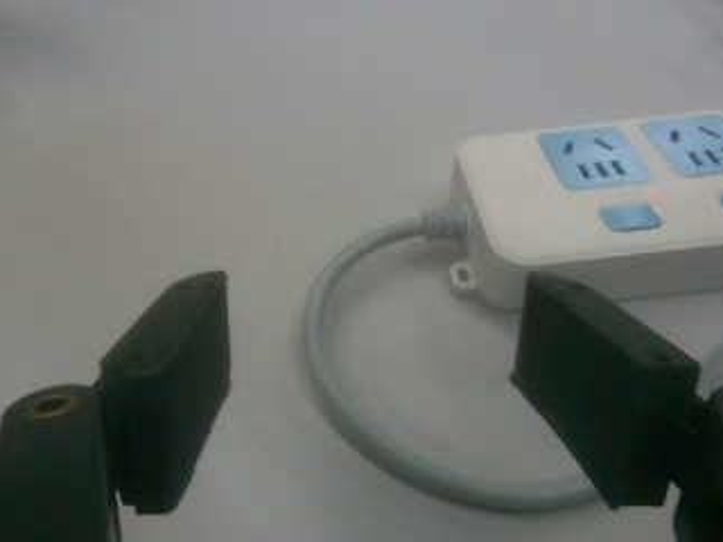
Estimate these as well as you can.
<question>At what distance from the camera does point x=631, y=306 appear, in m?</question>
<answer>0.186 m</answer>
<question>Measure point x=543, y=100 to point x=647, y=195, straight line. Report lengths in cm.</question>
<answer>11.0 cm</answer>
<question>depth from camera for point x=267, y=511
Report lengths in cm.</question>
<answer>14.6 cm</answer>
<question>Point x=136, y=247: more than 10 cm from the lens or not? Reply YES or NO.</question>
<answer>YES</answer>
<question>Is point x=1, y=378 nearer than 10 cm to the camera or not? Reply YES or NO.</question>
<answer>NO</answer>
